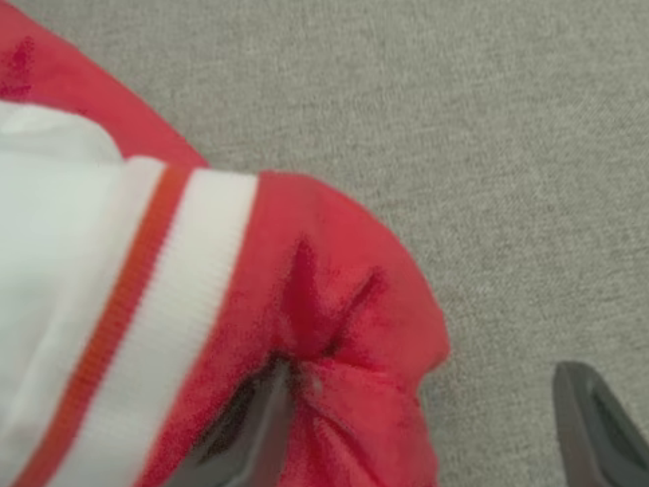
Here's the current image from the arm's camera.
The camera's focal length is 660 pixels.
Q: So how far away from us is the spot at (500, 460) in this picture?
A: It's roughly 11.9cm from the lens.
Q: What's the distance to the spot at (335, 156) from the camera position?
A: Approximately 17.3cm.
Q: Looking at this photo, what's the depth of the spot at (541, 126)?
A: It's 16.8cm away.
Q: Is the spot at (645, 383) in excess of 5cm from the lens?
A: Yep
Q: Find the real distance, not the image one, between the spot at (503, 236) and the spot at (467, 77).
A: It comes to 5.6cm.
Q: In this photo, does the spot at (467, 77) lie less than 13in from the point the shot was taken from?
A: Yep
